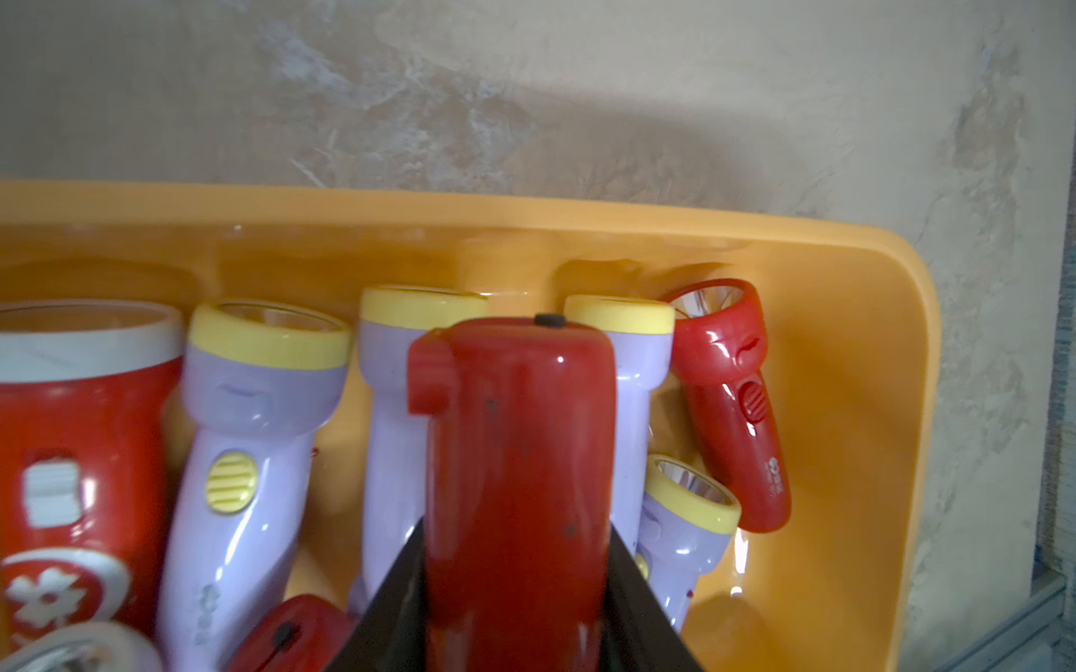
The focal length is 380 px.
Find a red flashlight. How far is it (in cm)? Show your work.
Location: (517, 454)
Edge pixels: (426, 493), (611, 493)
Span in pixels = 611 − 426 = 185 px
Real span ≈ 3.2 cm
Distance = focal length × real span ÷ span in pixels = 380 × 3.2 ÷ 185 = 6.6 cm
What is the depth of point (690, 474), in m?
0.19
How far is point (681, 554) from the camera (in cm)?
16.3
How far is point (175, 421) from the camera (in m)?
0.12
